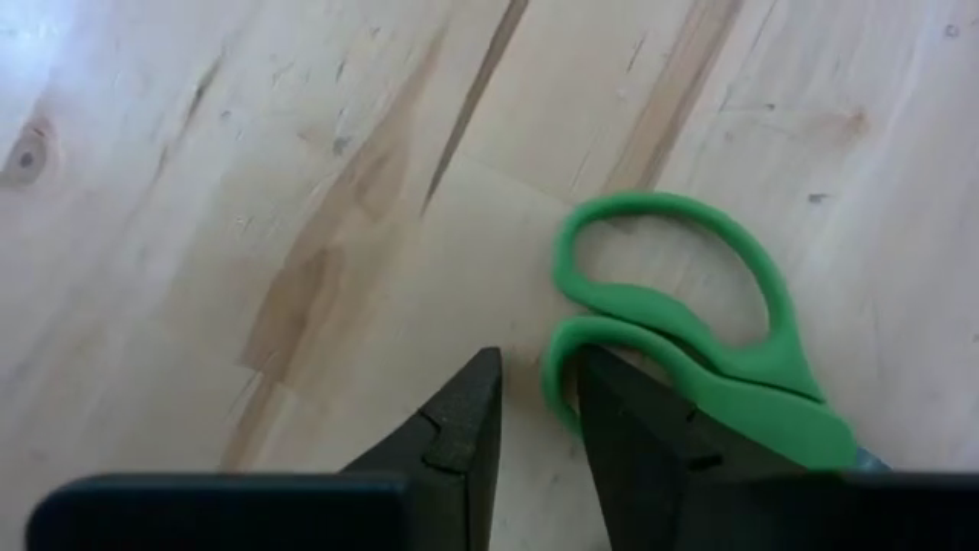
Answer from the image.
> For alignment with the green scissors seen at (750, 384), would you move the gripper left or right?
Right!
